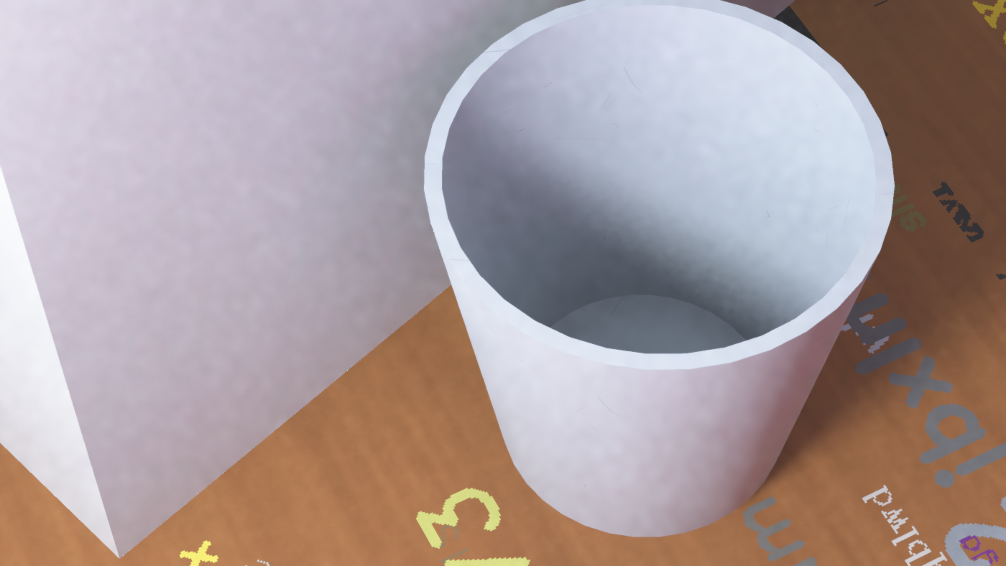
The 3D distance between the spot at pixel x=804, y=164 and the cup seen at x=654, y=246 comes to five centimetres.
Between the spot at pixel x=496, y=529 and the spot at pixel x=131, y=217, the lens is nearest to the spot at pixel x=131, y=217.
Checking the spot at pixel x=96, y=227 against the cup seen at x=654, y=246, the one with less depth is the spot at pixel x=96, y=227.
